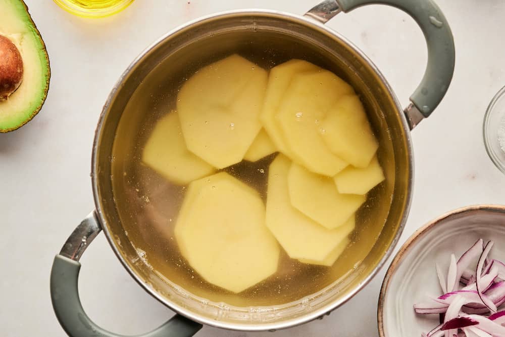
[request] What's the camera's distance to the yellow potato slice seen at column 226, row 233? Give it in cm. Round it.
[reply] Roughly 49 cm from the viewpoint.
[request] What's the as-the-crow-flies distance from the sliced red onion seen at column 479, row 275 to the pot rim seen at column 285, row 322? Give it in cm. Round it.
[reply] Around 14 cm, point to point.
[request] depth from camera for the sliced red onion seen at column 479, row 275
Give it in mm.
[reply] I'd say 499 mm.
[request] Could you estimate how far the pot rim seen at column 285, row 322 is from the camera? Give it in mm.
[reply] 457 mm or so.
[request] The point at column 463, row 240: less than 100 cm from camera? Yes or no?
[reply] yes
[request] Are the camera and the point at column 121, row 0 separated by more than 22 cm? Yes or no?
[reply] yes
